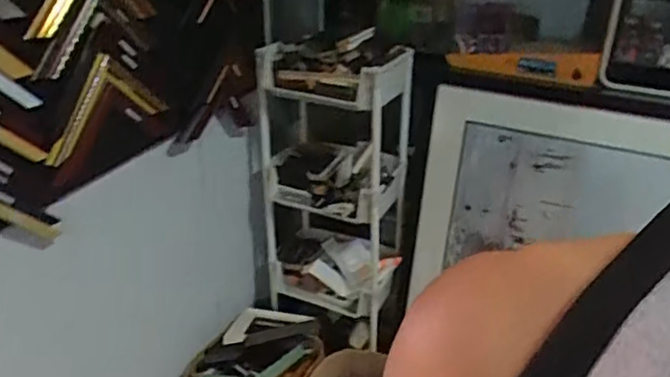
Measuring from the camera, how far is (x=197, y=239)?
1.696 metres

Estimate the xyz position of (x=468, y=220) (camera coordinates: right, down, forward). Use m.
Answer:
(0.332, 0.081, 1.530)

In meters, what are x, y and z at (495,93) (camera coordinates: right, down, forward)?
(0.371, -0.219, 1.423)

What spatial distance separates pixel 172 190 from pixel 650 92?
109.1 cm

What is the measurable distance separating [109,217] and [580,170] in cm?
106.3

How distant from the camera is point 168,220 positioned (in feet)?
5.052

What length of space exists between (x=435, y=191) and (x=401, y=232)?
0.479 ft

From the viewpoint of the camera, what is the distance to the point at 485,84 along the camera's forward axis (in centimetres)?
140.4

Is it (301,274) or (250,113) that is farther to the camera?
(301,274)

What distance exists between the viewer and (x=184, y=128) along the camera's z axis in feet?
4.280

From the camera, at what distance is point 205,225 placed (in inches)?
65.92

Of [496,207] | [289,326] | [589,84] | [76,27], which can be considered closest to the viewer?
[76,27]

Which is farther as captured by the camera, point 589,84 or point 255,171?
point 255,171

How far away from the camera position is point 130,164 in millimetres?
1219

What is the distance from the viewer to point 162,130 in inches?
48.78

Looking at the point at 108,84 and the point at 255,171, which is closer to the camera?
the point at 108,84

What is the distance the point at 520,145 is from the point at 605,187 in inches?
8.37

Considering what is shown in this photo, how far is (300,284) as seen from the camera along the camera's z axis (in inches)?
66.24

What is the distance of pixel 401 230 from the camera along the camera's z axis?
169.1cm

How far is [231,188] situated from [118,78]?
2.091 feet

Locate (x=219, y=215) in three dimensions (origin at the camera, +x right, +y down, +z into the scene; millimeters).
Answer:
(-315, 74, 1680)

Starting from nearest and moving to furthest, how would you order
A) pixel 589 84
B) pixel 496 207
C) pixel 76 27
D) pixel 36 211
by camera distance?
1. pixel 76 27
2. pixel 36 211
3. pixel 589 84
4. pixel 496 207

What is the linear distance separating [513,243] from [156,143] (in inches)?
33.54
